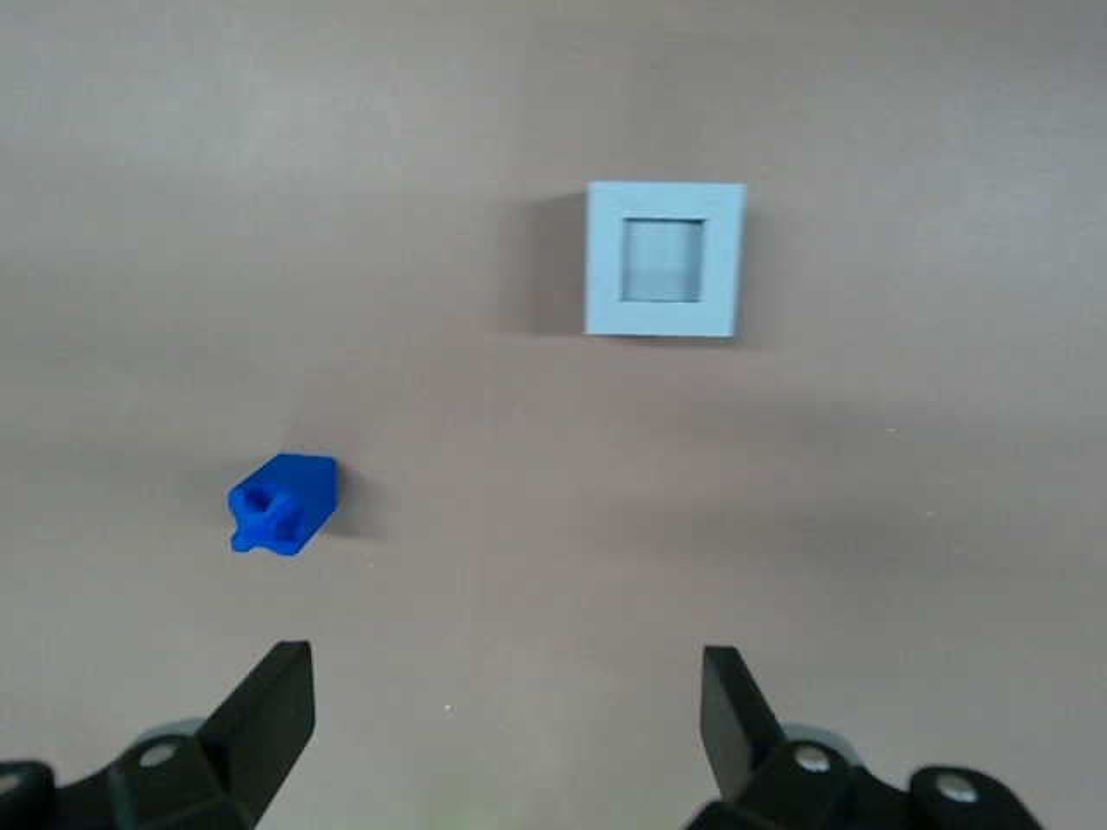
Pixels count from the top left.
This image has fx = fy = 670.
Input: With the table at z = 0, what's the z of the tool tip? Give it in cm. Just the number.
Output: 35.3
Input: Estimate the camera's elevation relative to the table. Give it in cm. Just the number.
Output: 48.9
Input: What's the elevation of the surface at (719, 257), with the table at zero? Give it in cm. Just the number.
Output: 7.8
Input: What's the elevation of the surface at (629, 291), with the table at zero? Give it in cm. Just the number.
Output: 6.8
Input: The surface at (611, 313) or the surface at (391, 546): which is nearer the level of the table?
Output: surface at (391, 546)
